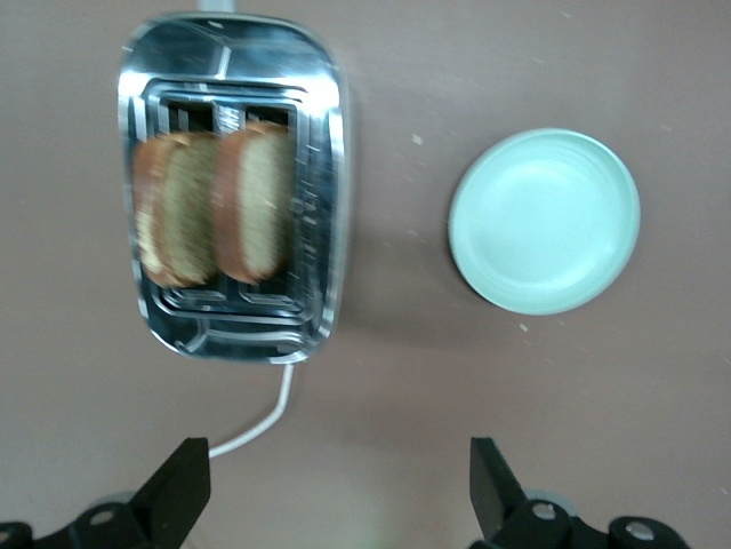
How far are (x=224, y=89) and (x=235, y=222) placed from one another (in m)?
0.093

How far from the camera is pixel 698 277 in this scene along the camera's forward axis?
1.678 feet

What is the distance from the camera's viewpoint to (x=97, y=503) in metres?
0.616

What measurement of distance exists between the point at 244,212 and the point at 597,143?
36.9 centimetres

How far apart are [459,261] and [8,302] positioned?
0.540 meters

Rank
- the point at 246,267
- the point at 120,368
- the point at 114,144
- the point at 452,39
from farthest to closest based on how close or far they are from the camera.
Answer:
the point at 120,368 > the point at 114,144 > the point at 452,39 > the point at 246,267

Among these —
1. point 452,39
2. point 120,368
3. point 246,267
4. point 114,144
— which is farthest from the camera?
point 120,368

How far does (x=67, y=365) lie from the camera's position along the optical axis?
0.554m

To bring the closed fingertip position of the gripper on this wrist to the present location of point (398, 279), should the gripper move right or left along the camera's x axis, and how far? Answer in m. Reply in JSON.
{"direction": "right", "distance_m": 0.044}

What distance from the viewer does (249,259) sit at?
0.289 m

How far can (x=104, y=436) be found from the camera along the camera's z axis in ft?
1.916

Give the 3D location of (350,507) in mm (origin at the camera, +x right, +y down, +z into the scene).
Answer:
(-27, 317, 612)

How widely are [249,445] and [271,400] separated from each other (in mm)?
76

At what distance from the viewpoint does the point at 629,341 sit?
535 mm

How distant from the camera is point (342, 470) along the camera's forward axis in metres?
0.594

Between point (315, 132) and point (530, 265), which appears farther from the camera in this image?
point (530, 265)

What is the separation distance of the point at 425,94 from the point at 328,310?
0.262m

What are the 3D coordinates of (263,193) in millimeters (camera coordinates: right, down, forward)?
(-70, -56, 291)

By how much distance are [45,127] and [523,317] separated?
0.575 meters

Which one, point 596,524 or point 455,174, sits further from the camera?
point 596,524

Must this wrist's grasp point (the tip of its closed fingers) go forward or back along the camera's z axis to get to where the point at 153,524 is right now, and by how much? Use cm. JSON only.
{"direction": "back", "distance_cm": 5.1}

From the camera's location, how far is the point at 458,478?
0.595m

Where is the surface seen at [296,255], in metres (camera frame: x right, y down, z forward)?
(-0.054, -0.017, 0.327)

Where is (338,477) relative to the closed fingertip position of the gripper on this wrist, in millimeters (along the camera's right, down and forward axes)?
(-31, 206, 433)

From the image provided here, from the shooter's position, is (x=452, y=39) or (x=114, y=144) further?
(x=114, y=144)

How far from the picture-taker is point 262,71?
0.287 meters

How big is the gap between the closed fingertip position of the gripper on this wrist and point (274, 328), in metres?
0.190
